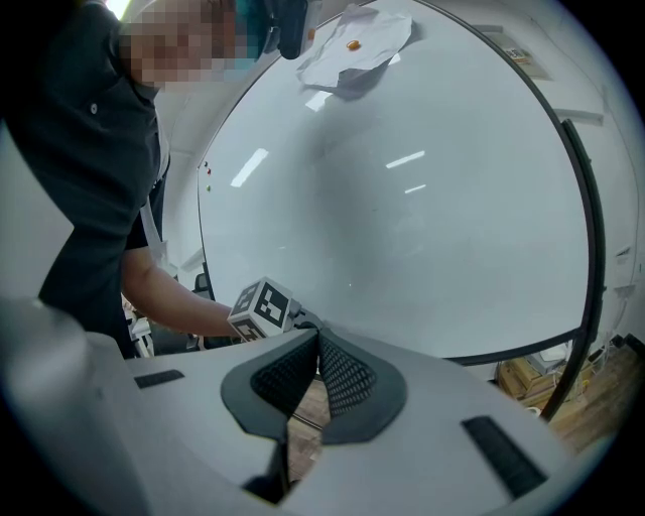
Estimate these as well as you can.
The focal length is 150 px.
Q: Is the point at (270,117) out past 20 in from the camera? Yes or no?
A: No
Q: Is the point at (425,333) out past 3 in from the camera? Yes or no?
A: Yes
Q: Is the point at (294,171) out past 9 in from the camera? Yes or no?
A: Yes
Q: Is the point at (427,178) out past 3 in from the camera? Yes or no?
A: Yes
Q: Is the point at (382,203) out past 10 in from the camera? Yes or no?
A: No
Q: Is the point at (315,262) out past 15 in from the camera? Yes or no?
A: No
